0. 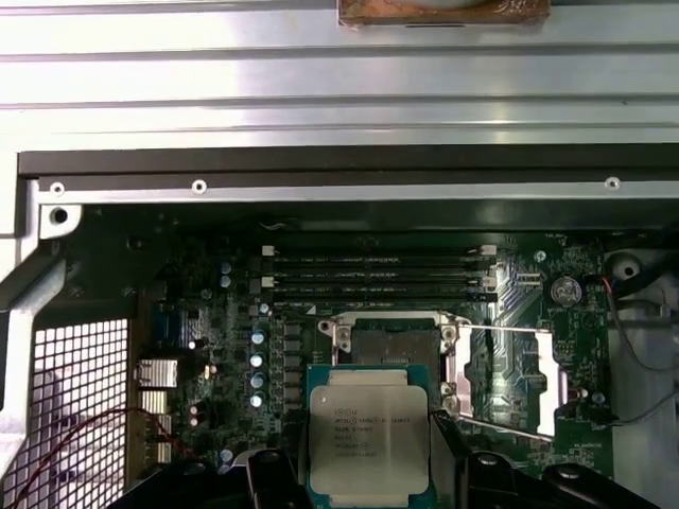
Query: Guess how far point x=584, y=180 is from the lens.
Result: Around 13.8 cm
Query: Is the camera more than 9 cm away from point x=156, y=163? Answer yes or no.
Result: Yes
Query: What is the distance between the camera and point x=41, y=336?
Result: Around 18.4 cm
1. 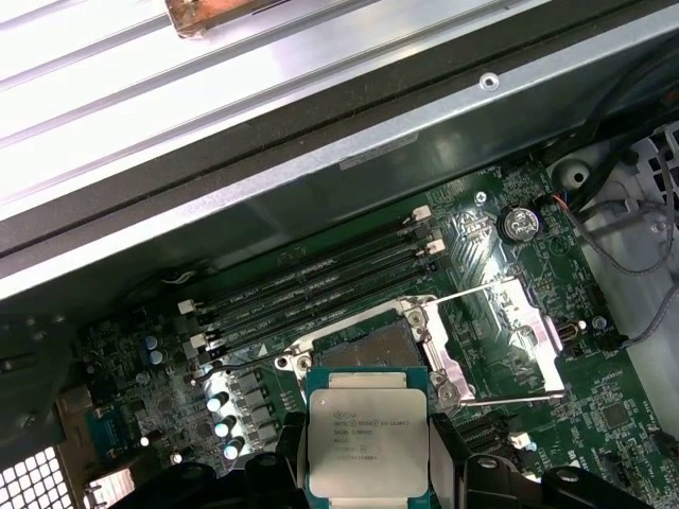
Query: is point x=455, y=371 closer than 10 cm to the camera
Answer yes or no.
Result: No
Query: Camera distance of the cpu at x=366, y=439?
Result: Around 15.0 cm
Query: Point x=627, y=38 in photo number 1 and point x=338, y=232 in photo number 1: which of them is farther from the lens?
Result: Point x=338, y=232 in photo number 1
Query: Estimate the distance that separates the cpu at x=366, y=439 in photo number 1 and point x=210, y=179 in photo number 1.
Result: Around 10.4 cm
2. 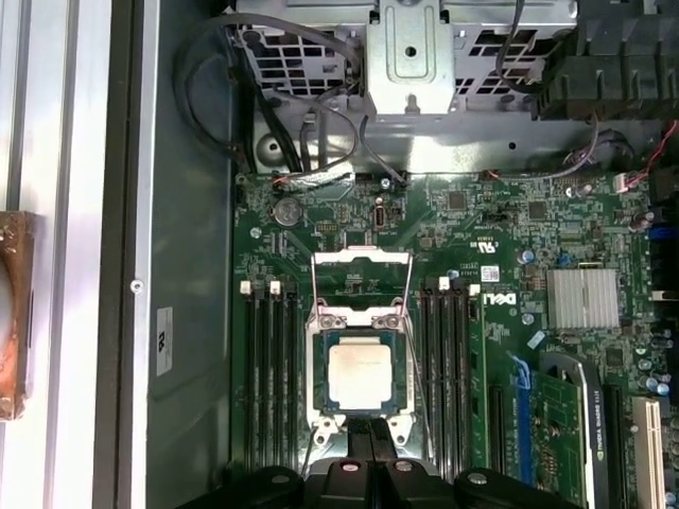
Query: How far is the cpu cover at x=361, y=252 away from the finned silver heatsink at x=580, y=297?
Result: Around 16.3 cm
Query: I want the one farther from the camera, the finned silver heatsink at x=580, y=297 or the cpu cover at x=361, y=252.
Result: The finned silver heatsink
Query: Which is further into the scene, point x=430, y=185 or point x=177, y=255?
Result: Point x=430, y=185
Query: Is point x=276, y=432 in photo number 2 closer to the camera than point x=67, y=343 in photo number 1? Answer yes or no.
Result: No
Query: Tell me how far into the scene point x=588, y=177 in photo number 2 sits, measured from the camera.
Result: Around 30.6 cm
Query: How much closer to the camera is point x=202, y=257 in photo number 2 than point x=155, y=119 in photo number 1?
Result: 3.8 cm
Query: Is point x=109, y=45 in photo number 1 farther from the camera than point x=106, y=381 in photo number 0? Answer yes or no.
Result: Yes
